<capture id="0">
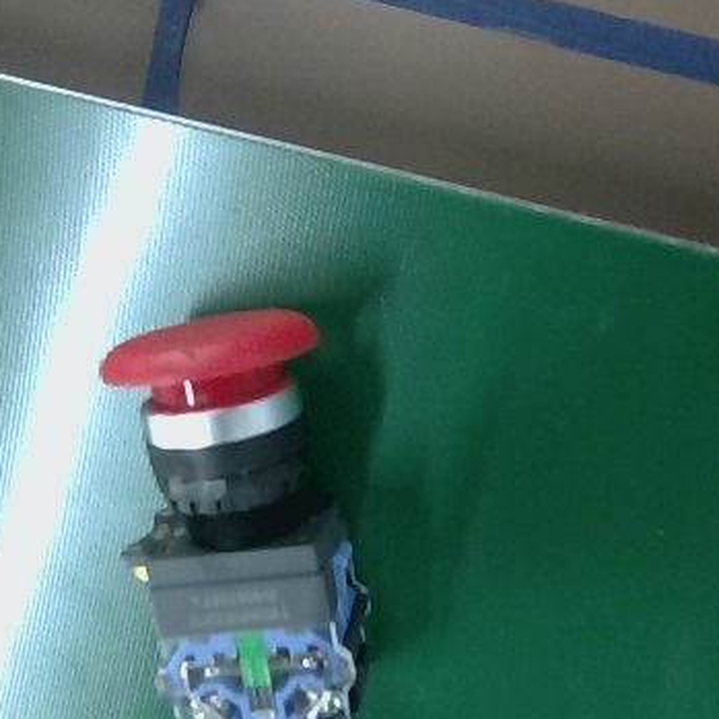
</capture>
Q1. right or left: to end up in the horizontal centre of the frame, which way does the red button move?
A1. Right

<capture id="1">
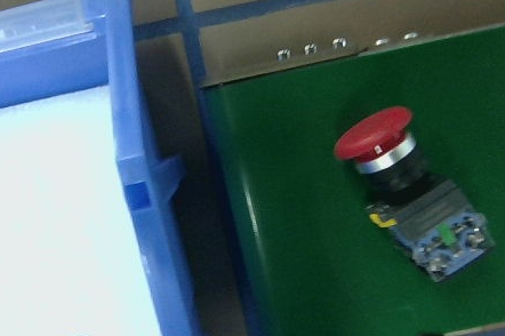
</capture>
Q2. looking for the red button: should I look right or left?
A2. Right

